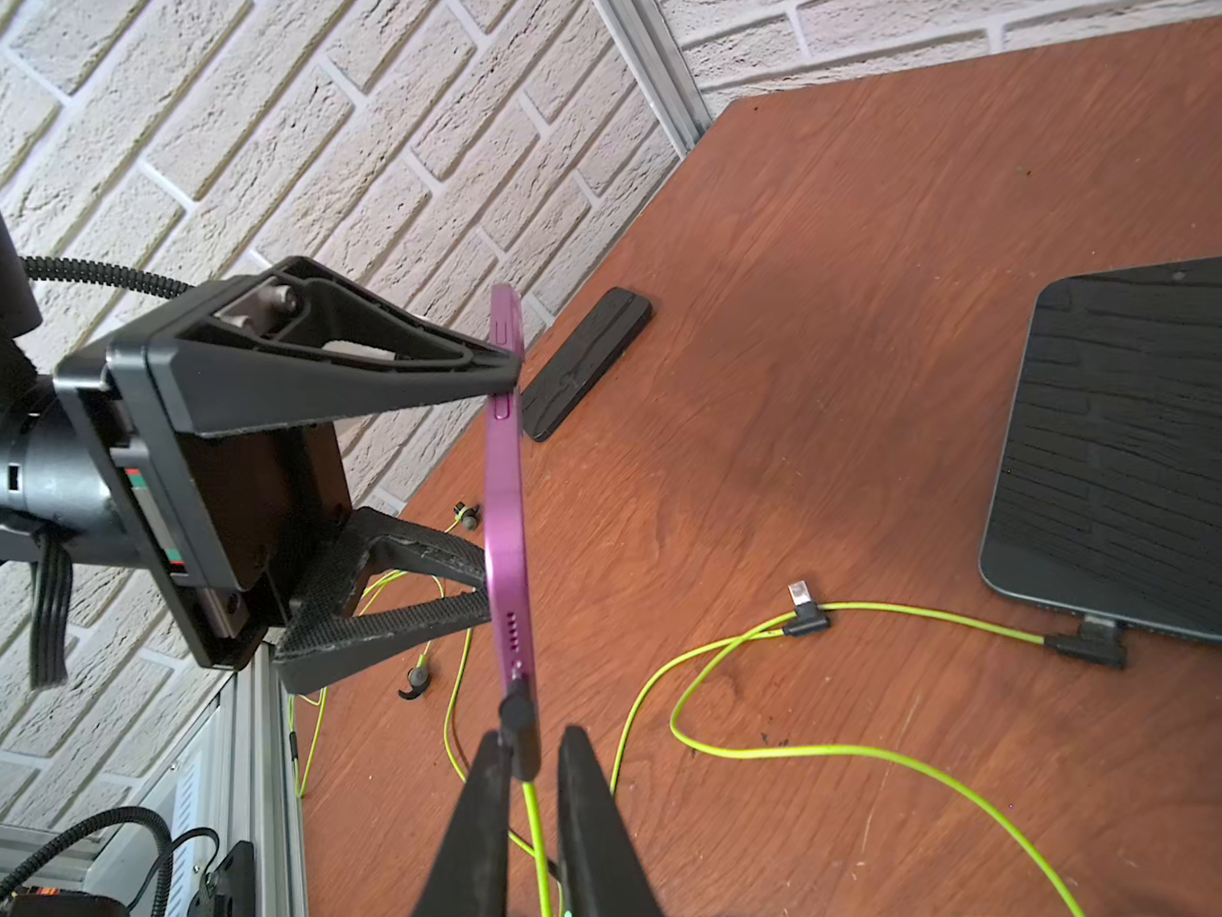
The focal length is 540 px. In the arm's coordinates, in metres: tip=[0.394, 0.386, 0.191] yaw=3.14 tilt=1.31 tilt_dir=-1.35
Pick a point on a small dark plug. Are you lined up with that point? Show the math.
Small dark plug: at (519, 718)
Where the gripper would land if lowered vertically: (850, 889)
Error right in the image: about 0.003 m
Error up in the image: about 0.003 m
Image right, in the arm's axes = (cos(yaw), sin(yaw)) = (cos(3.14), sin(3.14)) = (-1.000, 0.002)
Image up, in the arm's axes = (-sin(yaw), cos(yaw)) = (-0.002, -1.000)
Move = error right * image right + error up * image up = 0.003 * (-1.000, 0.002) + 0.003 * (-0.002, -1.000) = (-0.003, -0.003) m
Target = tip + move = (0.394, 0.386) + (-0.003, -0.003) = (0.391, 0.383) m
Length of the move = sqrt((-0.003)^2 + (-0.003)^2) = 0.004 m
Lined up (within 0.02 m)? 0.004 < 0.02, so yes
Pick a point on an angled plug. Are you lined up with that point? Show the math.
Angled plug: at (1087, 642)
Where the gripper would land if lowered vertically: (850, 889)
Error right in the image: about 0.097 m
Error up in the image: about 0.054 m
Image right, in the arm's axes = (cos(yaw), sin(yaw)) = (cos(3.14), sin(3.14)) = (-1.000, 0.002)
Image up, in the arm's axes = (-sin(yaw), cos(yaw)) = (-0.002, -1.000)
Move = error right * image right + error up * image up = 0.097 * (-1.000, 0.002) + 0.054 * (-0.002, -1.000) = (-0.097, -0.054) m
Target = tip + move = (0.394, 0.386) + (-0.097, -0.054) = (0.297, 0.332) m
Length of the move = sqrt((-0.097)^2 + (-0.054)^2) = 0.111 m
Lined up (within 0.02 m)? 0.111 >= 0.02, so no
